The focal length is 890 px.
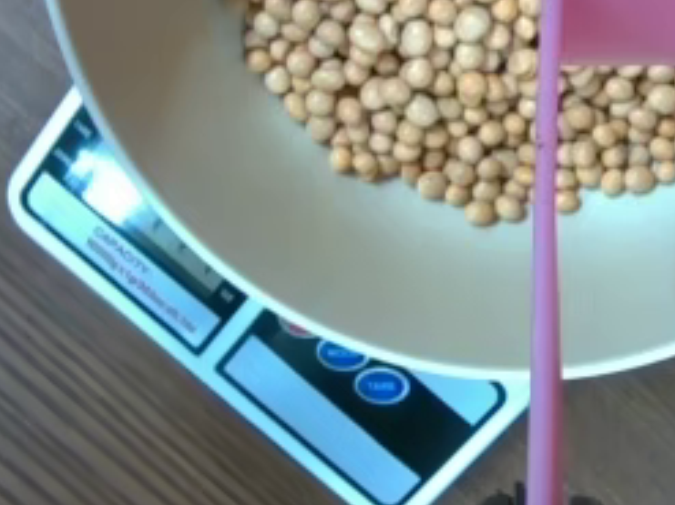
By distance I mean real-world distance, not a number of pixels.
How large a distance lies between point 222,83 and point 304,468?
0.446 feet

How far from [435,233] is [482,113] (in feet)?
0.098

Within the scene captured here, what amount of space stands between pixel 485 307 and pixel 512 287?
11mm

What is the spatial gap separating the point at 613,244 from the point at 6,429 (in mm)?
208

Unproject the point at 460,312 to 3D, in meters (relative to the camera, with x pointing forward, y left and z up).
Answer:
(0.180, -0.026, -0.012)

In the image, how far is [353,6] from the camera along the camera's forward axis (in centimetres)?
19.9

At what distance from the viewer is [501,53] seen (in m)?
0.195

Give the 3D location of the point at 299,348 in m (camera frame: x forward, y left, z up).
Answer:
(0.262, 0.009, -0.027)

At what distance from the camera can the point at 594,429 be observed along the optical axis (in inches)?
10.29

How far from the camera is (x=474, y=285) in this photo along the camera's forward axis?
0.190 metres

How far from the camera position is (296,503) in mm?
291

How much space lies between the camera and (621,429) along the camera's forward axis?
25.9cm

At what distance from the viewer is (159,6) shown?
0.190 metres

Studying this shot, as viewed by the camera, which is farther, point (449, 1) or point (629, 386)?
point (629, 386)

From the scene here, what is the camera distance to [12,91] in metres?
0.287

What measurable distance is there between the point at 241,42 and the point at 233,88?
0.046ft

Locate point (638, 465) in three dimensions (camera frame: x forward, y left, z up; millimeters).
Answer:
(260, -92, -66)

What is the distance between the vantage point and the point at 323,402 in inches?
10.39

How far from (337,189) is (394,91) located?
0.026 meters
